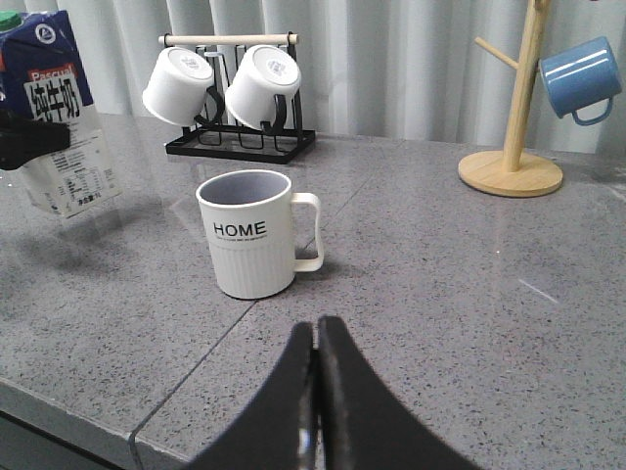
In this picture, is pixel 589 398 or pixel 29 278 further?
pixel 29 278

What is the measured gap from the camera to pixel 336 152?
769 mm

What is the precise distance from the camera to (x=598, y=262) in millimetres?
462

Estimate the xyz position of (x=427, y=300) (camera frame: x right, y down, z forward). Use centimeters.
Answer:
(10.3, 6.7, 42.4)

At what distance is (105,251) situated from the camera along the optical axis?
1.742 ft

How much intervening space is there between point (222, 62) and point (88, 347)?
53.0 cm

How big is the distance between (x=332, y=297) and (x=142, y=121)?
2.331 ft

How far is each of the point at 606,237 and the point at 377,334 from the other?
28.5cm

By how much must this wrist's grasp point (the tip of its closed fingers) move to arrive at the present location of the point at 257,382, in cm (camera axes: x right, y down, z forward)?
(-4.1, 8.3, 23.4)

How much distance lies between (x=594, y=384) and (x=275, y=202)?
266 millimetres

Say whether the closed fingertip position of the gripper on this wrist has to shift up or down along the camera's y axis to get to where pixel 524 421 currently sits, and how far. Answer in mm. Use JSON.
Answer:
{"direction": "down", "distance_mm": 94}

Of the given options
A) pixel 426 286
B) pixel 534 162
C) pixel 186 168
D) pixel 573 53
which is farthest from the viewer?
pixel 186 168

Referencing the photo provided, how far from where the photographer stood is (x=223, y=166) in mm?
736

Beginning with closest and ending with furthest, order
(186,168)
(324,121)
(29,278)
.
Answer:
(29,278) → (186,168) → (324,121)

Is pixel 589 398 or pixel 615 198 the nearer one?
pixel 589 398

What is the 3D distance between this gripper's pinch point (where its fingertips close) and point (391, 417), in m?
0.045

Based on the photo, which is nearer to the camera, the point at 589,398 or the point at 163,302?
the point at 589,398

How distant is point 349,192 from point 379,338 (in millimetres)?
283

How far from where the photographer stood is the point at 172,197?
2.129ft

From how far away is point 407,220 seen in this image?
1.822 feet

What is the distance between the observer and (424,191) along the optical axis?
0.622 meters

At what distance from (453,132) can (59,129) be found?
1.983ft

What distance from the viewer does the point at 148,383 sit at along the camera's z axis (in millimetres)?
356

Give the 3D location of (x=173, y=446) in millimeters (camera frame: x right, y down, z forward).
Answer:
(-86, 141, 308)

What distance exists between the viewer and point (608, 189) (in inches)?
23.62

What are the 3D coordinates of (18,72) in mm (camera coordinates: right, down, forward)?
(-264, -136, 439)

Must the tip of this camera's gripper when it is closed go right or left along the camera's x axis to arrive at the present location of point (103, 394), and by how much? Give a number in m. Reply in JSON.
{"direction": "left", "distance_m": 0.152}
